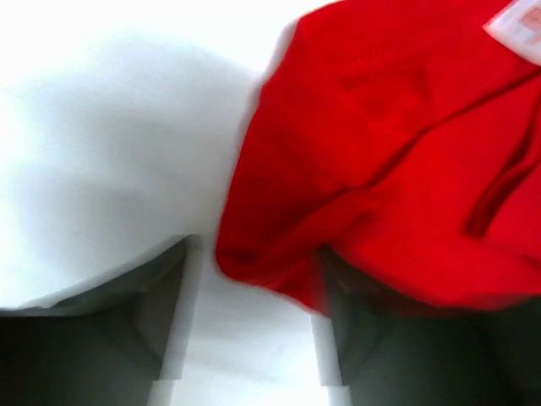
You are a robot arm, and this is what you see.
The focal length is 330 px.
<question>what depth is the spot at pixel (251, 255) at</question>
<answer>5.7 in</answer>
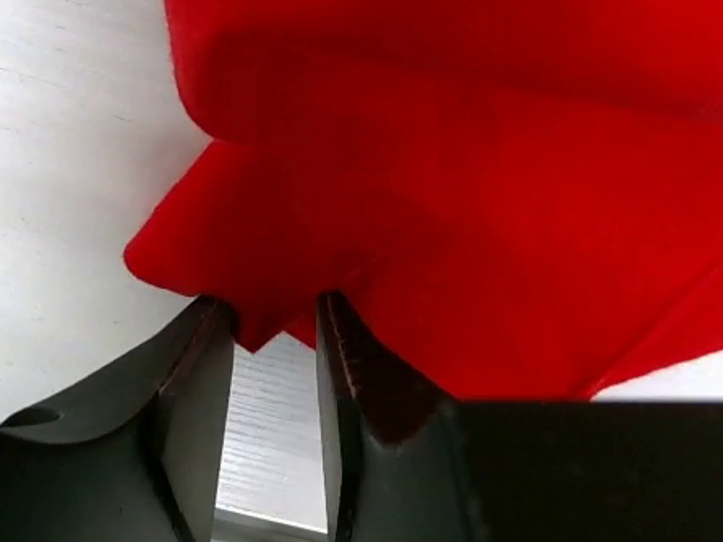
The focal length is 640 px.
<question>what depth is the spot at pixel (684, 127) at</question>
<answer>4.8 in</answer>
